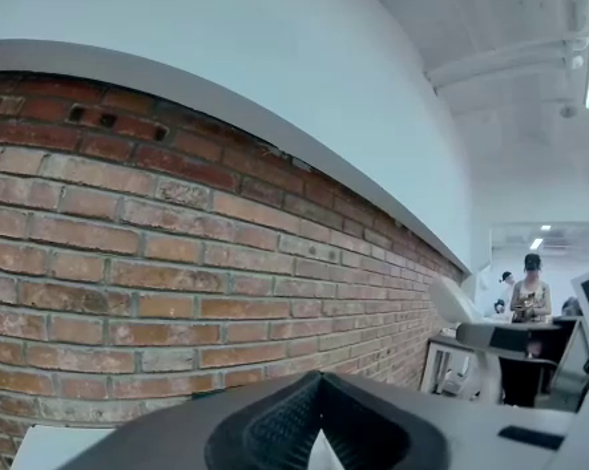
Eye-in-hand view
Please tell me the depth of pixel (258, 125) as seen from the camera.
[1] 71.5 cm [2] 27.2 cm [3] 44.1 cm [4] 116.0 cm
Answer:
[3] 44.1 cm
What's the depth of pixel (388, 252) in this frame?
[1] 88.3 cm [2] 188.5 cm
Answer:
[1] 88.3 cm
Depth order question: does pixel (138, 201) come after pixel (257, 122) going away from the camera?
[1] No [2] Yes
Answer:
[1] No
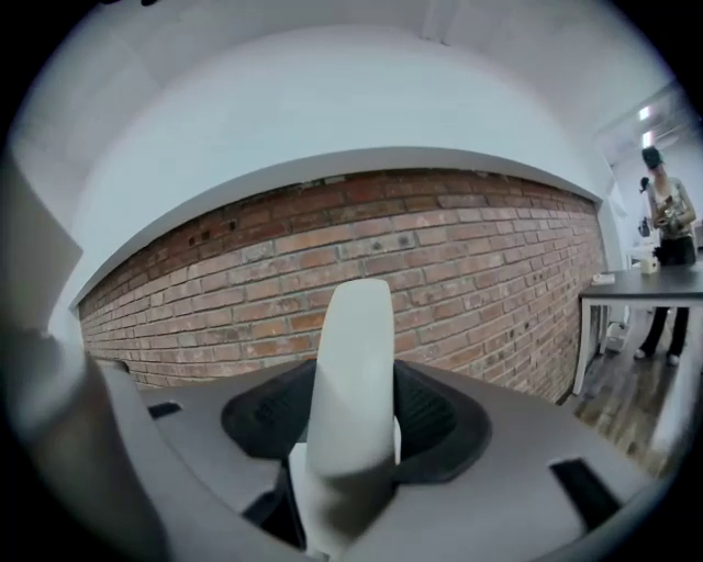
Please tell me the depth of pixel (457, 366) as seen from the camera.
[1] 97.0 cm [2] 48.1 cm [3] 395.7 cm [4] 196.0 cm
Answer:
[2] 48.1 cm
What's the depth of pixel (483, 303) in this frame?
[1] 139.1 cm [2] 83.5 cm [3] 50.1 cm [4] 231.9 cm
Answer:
[3] 50.1 cm
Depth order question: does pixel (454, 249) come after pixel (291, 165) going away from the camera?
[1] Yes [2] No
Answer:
[1] Yes
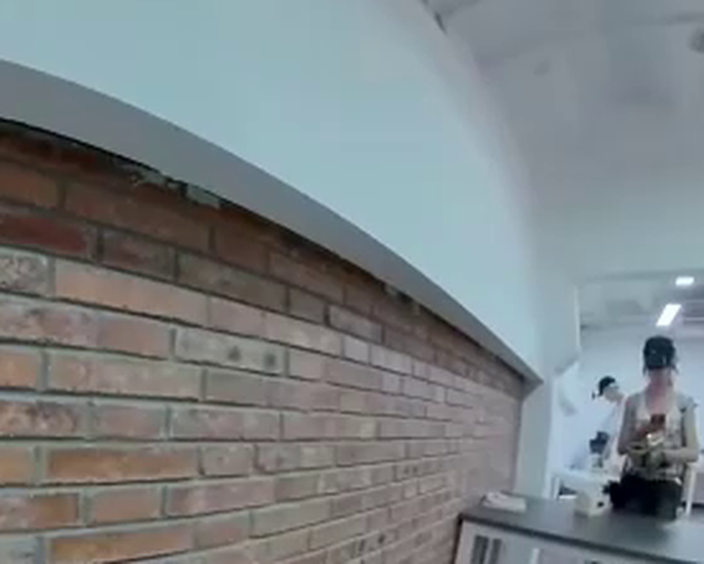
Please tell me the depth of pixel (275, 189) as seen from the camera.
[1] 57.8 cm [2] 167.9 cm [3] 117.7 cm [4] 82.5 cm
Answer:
[1] 57.8 cm
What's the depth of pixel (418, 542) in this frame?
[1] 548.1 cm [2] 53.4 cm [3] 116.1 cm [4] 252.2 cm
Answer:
[3] 116.1 cm
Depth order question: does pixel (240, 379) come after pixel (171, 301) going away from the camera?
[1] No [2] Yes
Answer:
[2] Yes
